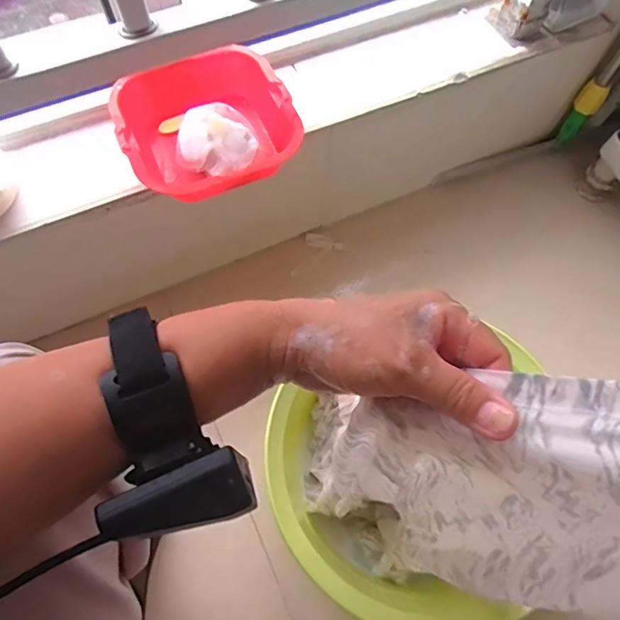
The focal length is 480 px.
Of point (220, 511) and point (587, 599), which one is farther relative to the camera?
point (587, 599)

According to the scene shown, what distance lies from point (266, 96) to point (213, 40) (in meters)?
0.10

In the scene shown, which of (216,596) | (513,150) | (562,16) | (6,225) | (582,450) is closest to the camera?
(582,450)

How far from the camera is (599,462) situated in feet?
0.67

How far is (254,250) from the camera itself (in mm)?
755

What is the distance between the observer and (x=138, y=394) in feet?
0.71

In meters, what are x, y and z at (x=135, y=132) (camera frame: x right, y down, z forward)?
(-0.198, -0.202, 0.547)

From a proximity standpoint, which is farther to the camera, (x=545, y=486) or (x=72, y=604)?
(x=72, y=604)

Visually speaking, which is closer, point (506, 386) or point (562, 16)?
point (506, 386)

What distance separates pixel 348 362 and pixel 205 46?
0.40 m

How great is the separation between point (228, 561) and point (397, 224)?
0.54 m

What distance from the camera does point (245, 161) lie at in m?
0.52

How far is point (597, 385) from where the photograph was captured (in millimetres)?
213

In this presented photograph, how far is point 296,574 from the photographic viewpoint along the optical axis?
0.59 metres

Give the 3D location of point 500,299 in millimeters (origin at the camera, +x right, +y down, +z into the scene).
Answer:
(314, -18, 793)

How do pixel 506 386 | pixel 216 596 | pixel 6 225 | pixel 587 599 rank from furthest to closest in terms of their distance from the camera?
1. pixel 216 596
2. pixel 6 225
3. pixel 587 599
4. pixel 506 386

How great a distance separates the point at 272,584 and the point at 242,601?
4.0 centimetres

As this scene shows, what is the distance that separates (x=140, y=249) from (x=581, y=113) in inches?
28.46

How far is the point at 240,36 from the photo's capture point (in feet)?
1.59

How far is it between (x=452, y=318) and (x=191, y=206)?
18.09 inches

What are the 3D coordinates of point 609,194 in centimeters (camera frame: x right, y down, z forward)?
(51.1, -19.8, 82.0)

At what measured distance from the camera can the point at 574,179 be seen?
2.776 feet

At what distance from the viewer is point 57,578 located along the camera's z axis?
27.9 centimetres
